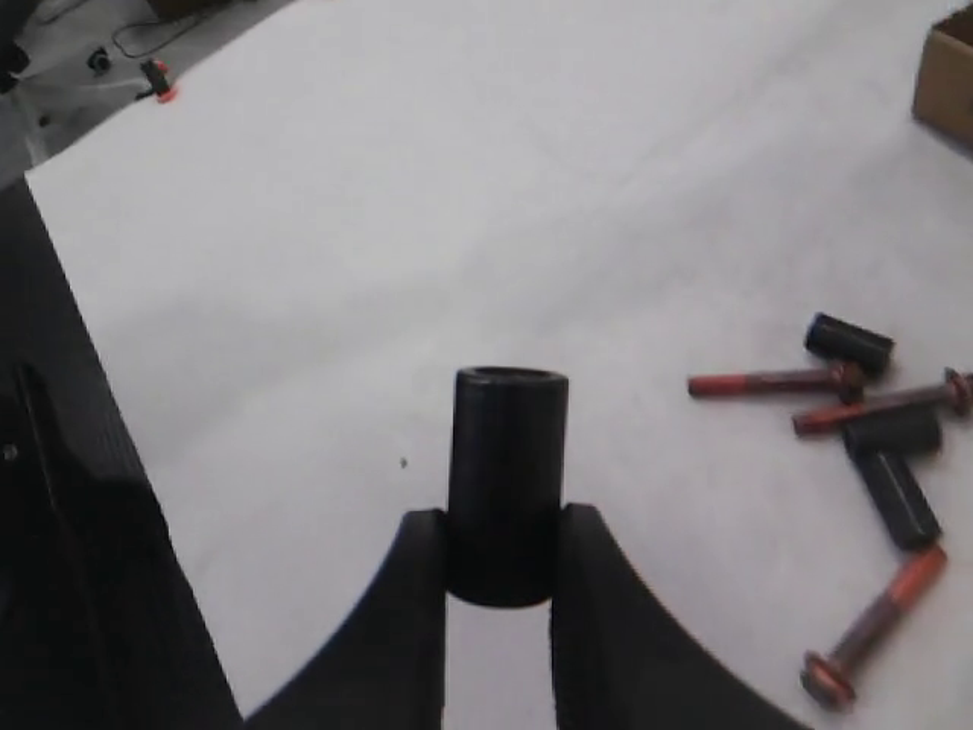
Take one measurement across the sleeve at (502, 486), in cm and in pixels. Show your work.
Physical size ≈ 1.7 cm
Endpoints: (449, 483), (562, 491)
Size in the image = √((562 − 449)² + (491 − 483)²) = 113 px
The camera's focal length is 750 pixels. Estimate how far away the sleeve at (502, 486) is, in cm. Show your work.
Depth = focal length × physical size ÷ size in the image = 750 × 1.7 ÷ 113 = 11.3 cm
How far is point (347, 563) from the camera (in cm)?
35.9
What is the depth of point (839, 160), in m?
0.416
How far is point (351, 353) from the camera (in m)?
0.431
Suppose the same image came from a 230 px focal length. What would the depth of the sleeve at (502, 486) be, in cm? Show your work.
Depth = focal length × physical size ÷ size in the image = 230 × 1.7 ÷ 113 = 3.5 cm
